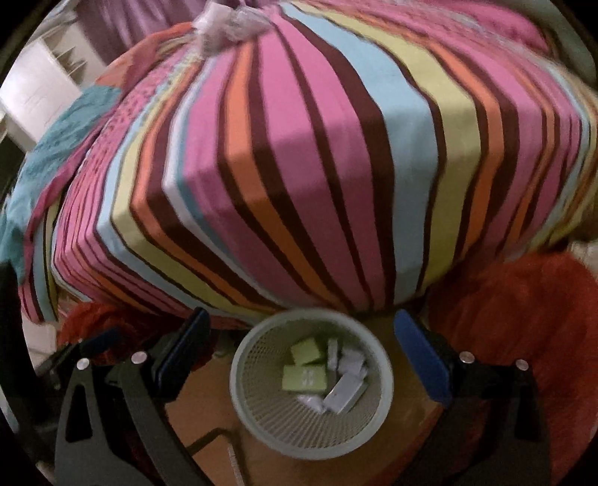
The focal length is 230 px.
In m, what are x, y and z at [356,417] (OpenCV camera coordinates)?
(0.089, 0.296, 0.302)

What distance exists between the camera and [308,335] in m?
0.447

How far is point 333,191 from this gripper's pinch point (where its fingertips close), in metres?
0.073

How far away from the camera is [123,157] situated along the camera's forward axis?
18.3cm

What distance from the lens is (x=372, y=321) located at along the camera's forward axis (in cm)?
50.9

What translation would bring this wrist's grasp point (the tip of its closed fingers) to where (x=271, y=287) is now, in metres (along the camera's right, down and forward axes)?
(-0.036, 0.010, 0.114)

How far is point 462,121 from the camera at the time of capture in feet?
0.337

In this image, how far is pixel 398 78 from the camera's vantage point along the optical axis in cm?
11.5

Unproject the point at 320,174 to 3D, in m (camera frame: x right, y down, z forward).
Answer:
(0.009, -0.041, 0.132)

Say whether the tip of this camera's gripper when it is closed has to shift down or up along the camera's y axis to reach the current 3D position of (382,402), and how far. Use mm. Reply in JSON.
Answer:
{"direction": "down", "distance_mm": 183}

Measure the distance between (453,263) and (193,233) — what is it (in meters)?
0.272

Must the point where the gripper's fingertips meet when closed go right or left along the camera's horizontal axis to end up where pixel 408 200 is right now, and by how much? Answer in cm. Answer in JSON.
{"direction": "right", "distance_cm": 7.3}

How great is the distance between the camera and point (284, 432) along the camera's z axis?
289 millimetres

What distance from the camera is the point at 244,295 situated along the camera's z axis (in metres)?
0.258

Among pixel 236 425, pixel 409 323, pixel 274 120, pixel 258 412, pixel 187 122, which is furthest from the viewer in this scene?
pixel 236 425

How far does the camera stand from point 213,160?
132 mm

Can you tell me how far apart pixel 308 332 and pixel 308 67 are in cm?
42.2

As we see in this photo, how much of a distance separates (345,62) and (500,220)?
0.206 metres

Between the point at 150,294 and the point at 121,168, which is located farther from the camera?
the point at 150,294

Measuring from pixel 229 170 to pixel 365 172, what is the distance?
0.084 m

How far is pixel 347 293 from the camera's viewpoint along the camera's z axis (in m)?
0.274

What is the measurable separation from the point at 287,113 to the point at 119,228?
178mm

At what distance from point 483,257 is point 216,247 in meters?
0.303

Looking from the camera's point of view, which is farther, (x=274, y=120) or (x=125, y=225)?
(x=125, y=225)

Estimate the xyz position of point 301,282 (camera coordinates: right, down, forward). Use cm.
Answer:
(-0.4, 3.9, 23.6)

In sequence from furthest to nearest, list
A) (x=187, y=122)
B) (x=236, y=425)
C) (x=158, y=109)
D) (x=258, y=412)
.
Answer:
(x=236, y=425), (x=258, y=412), (x=158, y=109), (x=187, y=122)
